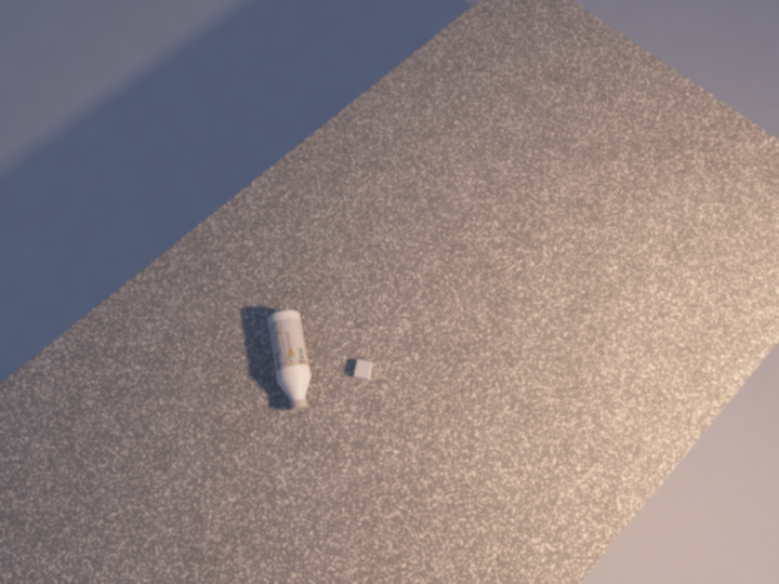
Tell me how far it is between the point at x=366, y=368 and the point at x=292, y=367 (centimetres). 13.6
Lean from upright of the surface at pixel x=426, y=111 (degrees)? 90
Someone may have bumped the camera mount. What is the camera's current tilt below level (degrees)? 69
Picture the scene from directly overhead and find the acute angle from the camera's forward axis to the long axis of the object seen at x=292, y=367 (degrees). 10
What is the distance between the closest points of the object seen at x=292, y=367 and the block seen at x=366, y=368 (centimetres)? 7.8
